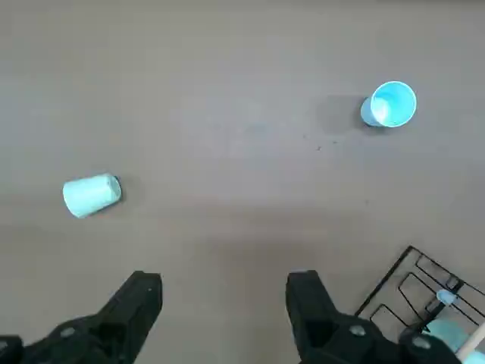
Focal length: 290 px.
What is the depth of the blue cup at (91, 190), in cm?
56.3
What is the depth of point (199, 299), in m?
0.627
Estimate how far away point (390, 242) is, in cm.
60.0
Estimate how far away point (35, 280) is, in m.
0.637
